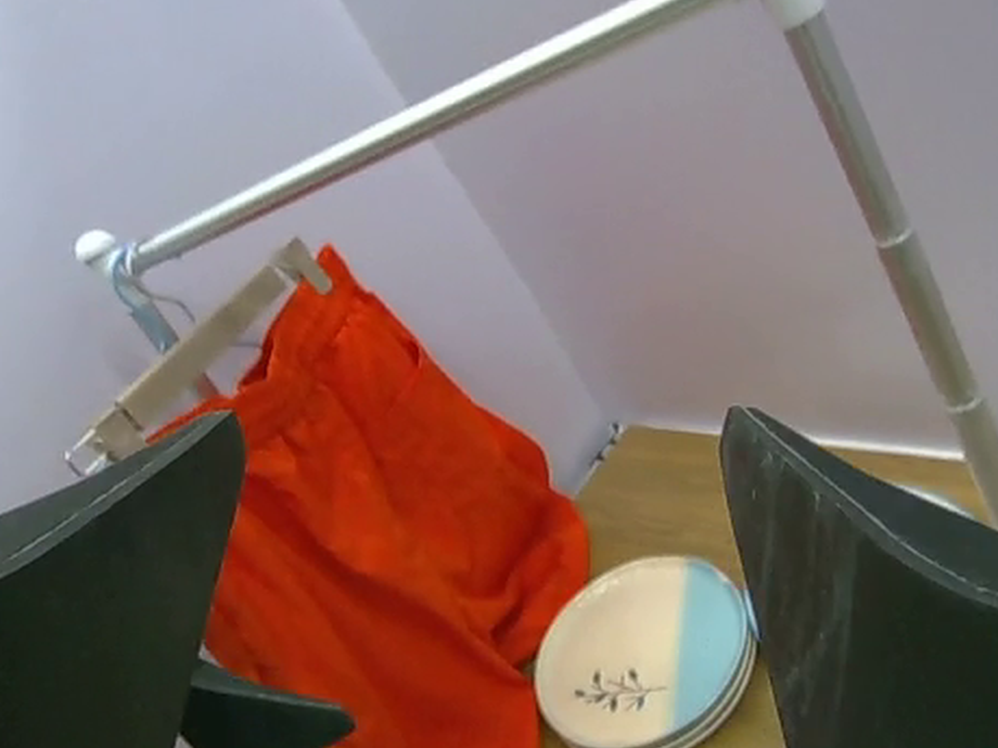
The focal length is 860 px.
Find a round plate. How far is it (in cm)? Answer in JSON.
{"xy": [643, 653], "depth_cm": 77.1}
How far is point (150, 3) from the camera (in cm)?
79.8
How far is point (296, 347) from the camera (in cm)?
70.4
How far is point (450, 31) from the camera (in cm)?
87.1
